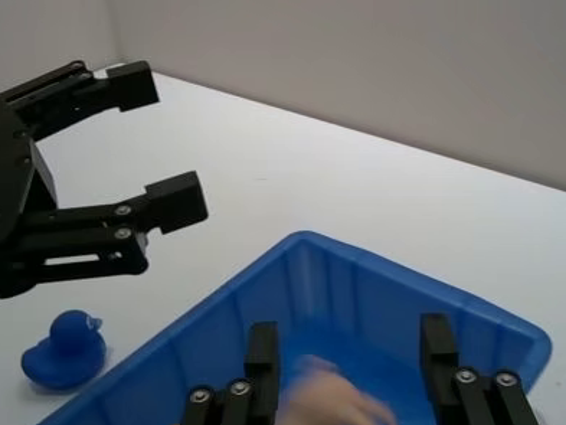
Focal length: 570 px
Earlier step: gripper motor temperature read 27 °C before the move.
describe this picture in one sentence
A black two-finger gripper reaches in from the left near a blue toy duck, while another pair of black jaws at the bottom edge is over a blue bin with a blurry peach-coloured object in it.
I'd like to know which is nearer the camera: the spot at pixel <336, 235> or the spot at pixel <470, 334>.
the spot at pixel <470, 334>
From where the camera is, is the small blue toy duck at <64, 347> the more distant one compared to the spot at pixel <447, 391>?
yes
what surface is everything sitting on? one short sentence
Everything is on a plain white tabletop.
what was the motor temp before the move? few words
27 °C
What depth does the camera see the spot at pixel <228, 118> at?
703 mm
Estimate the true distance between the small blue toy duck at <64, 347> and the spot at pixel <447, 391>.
301 mm
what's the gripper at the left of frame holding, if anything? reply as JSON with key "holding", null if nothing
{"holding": null}
